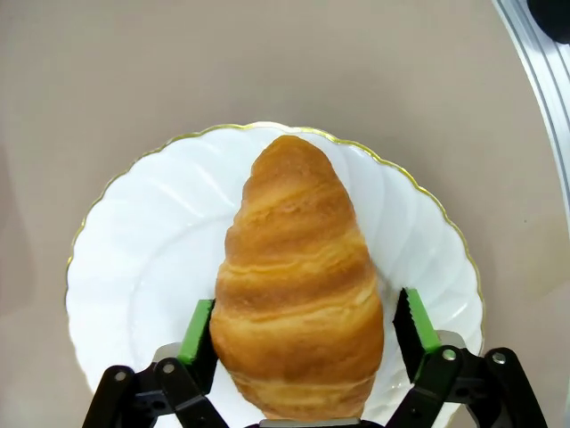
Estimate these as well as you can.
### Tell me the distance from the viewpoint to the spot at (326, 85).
139 mm.

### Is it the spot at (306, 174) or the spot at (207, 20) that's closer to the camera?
the spot at (306, 174)

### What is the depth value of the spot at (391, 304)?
That's 139 mm.

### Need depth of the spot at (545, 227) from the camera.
Somewhere near 138 mm.

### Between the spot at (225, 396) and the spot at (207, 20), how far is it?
Straight line: 196 mm.

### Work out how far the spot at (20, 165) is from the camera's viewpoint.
The spot at (20, 165) sits about 158 mm away.

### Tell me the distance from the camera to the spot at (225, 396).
That's 153 mm.

